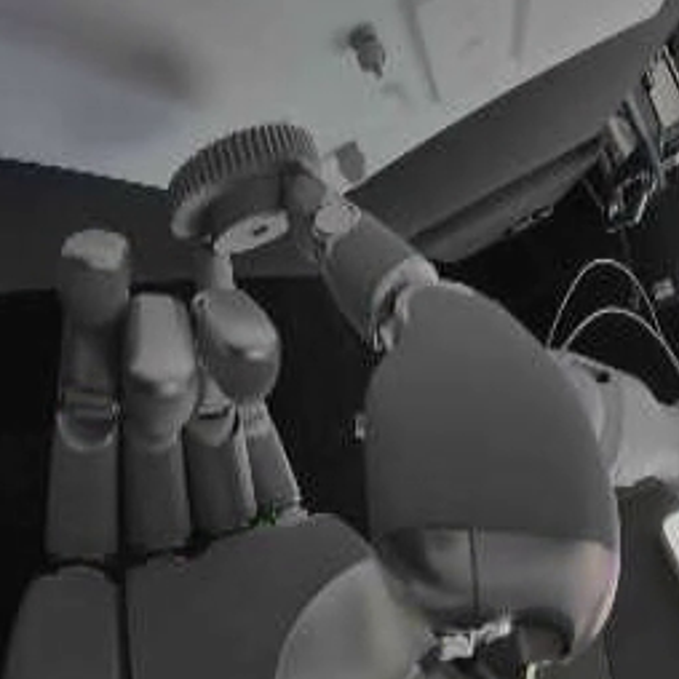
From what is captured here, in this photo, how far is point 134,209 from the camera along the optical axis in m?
0.207

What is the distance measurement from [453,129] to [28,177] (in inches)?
13.43

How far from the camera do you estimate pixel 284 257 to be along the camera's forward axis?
46.5 centimetres

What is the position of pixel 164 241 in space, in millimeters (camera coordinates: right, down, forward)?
(-142, -63, 268)

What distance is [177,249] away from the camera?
0.299 m

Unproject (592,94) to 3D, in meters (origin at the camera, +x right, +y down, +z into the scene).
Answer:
(0.327, -0.240, 0.356)

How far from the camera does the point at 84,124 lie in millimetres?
119

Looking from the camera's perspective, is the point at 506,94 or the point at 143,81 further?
the point at 506,94

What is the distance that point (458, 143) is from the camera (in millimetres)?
358

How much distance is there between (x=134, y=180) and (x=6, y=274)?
122 mm

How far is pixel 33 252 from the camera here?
7.12 inches

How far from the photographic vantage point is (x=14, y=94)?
0.085 meters

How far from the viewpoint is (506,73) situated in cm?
23.1

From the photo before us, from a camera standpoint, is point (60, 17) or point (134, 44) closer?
point (60, 17)

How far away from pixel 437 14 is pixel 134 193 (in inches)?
7.40

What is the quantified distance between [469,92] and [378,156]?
0.089 meters

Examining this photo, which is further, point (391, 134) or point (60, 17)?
point (391, 134)

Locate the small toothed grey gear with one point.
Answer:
[241, 177]
